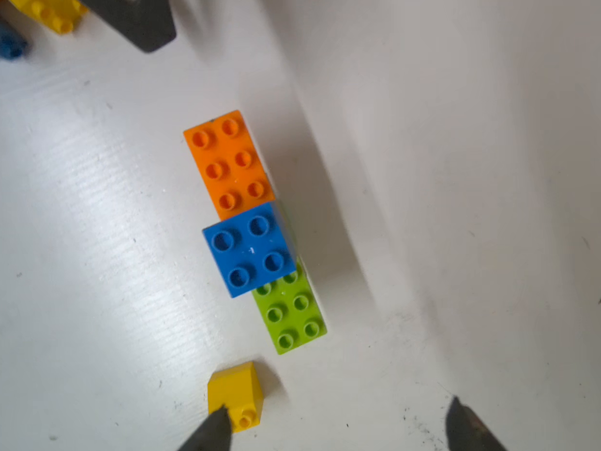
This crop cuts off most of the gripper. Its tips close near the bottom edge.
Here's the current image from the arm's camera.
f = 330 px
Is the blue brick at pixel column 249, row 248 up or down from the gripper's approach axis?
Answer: up
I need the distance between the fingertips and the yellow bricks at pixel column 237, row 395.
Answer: 15.9 cm
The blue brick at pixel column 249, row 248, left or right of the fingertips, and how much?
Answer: left 3.8 cm
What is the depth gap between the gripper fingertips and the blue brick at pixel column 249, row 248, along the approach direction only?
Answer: 6.8 cm
